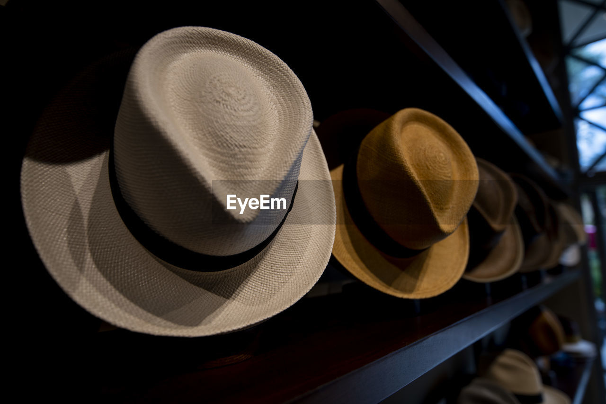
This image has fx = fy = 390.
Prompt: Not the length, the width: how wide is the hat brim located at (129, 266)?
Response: approx. 26.6 cm

